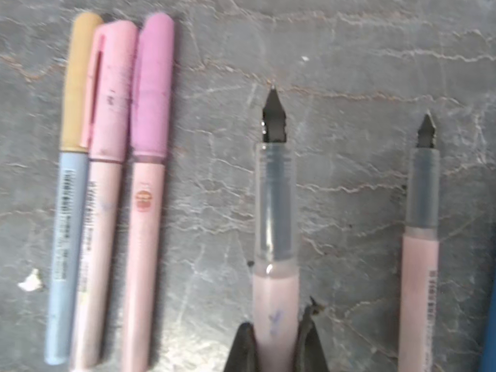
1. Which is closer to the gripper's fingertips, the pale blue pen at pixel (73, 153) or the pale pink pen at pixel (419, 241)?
Nearer: the pale pink pen
